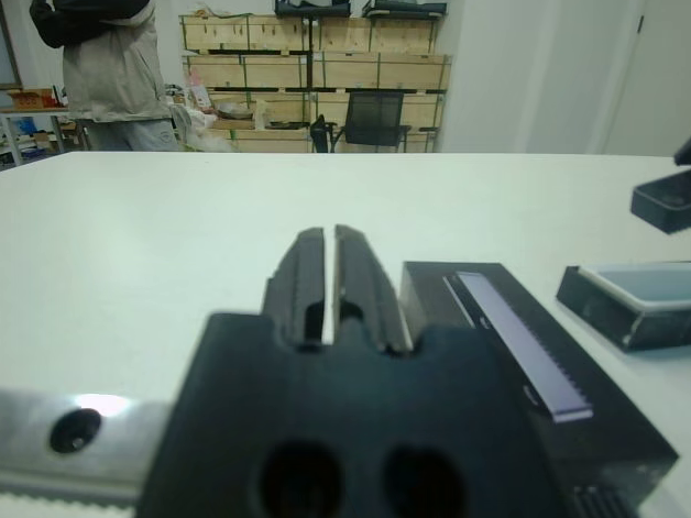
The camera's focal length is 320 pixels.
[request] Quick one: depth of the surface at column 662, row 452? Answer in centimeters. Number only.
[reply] 7.7
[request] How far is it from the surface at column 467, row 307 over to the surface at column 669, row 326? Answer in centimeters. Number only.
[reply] 8.7
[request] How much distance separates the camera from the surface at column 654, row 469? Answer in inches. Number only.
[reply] 3.0
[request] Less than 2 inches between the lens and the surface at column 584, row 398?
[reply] No
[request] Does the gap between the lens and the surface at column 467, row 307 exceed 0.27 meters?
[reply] No
